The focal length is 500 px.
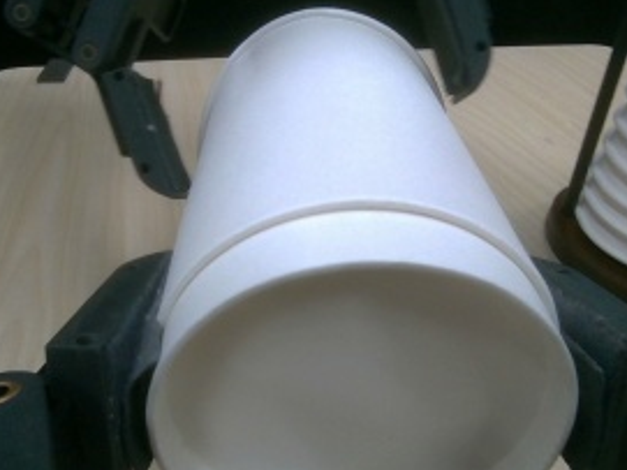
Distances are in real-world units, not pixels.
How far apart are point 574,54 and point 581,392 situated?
539mm

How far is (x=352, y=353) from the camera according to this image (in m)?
0.061

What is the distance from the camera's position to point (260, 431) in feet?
0.220

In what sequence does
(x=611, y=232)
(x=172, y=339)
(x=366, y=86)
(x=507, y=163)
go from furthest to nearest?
(x=507, y=163)
(x=611, y=232)
(x=366, y=86)
(x=172, y=339)

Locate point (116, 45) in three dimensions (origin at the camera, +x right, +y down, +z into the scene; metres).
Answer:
(-0.054, -0.052, 0.138)

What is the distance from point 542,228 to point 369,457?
23.7 centimetres

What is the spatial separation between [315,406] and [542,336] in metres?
0.029

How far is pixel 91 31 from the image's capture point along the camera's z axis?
0.138 m

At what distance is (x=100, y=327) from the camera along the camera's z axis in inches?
2.45

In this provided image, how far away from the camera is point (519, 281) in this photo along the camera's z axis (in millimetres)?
62

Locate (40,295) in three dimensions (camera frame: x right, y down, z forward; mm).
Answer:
(-115, 25, 206)

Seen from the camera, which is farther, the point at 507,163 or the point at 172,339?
the point at 507,163

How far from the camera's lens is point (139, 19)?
0.463ft

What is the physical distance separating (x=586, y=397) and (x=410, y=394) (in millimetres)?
25

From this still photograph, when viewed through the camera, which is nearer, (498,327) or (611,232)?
(498,327)

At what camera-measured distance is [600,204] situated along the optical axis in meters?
0.238

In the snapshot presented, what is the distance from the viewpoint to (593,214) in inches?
9.52

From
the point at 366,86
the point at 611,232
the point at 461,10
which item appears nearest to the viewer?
the point at 366,86

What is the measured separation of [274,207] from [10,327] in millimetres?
177

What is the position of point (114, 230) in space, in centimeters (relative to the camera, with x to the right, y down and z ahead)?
(-9.8, -0.2, 24.3)

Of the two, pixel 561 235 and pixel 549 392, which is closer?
pixel 549 392

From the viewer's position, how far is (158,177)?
14.3 centimetres

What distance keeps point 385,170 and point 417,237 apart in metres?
0.013
